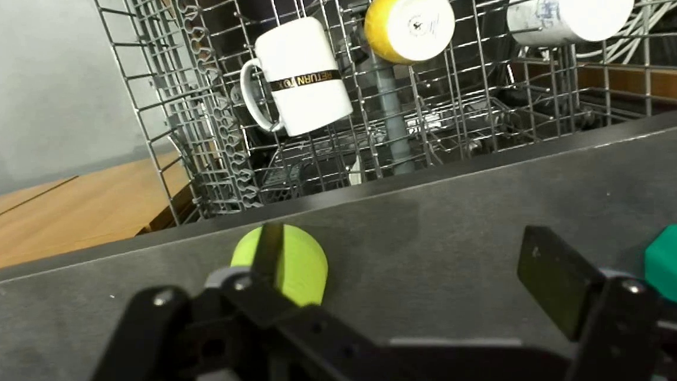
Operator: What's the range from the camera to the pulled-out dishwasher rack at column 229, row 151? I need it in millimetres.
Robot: 459 millimetres
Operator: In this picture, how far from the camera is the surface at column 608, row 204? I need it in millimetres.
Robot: 327 millimetres
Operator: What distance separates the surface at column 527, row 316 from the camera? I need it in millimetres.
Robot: 356 millimetres
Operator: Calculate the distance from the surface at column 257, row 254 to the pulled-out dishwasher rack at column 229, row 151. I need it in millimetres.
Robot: 349 millimetres
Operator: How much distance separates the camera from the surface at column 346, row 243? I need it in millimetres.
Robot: 336 millimetres
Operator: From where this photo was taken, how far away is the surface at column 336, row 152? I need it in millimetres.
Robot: 578 millimetres
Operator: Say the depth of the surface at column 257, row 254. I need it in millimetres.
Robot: 128 millimetres
